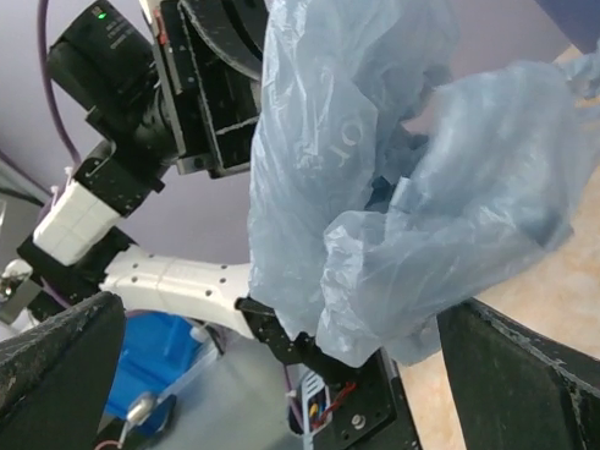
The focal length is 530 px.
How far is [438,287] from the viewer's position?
136mm

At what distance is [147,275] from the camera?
57.2 cm

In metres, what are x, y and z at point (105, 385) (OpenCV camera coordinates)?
(-0.049, 0.041, 0.133)

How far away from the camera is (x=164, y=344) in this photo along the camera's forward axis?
956 millimetres

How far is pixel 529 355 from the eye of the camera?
0.319 feet

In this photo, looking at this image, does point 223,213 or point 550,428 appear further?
point 223,213

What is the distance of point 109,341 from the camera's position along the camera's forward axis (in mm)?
134

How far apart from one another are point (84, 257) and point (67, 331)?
0.500m

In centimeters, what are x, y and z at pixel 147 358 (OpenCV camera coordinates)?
(-27.3, 23.9, 93.9)

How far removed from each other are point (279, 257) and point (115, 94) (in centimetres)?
23.4

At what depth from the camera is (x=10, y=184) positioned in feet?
2.609

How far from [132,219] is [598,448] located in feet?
2.643

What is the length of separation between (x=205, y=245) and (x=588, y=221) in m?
0.556

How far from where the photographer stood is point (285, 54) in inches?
6.31

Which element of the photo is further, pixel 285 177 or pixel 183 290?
pixel 183 290

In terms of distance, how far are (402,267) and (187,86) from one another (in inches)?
7.79

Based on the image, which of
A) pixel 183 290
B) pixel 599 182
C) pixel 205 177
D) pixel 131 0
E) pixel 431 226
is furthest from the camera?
pixel 205 177

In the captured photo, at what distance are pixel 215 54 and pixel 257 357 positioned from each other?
1.861 ft

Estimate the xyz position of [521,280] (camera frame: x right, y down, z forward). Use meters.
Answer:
(0.202, 0.051, 0.483)

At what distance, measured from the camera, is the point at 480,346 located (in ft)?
0.387

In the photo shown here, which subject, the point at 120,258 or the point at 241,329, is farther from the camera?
the point at 120,258

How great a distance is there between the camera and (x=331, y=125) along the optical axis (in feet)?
0.519

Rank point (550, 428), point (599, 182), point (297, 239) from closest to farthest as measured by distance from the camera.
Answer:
point (550, 428) < point (297, 239) < point (599, 182)
